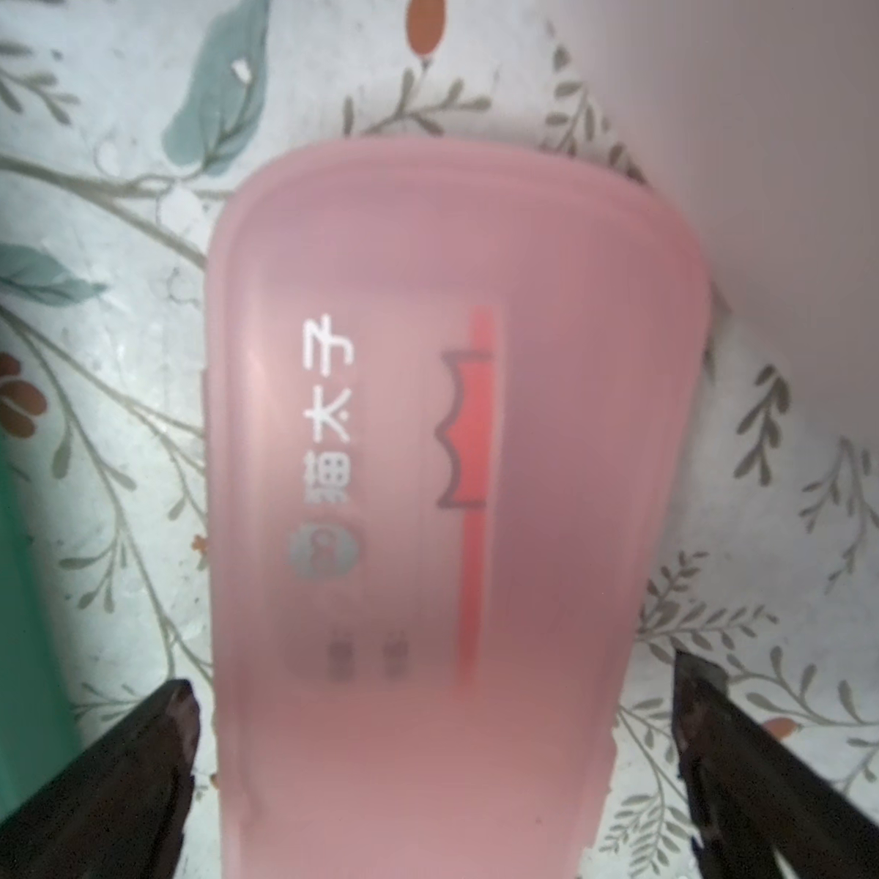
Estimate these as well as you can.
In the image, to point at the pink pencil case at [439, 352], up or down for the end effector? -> up
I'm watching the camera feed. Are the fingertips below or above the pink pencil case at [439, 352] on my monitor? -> below
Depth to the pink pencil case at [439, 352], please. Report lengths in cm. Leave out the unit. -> 7.3
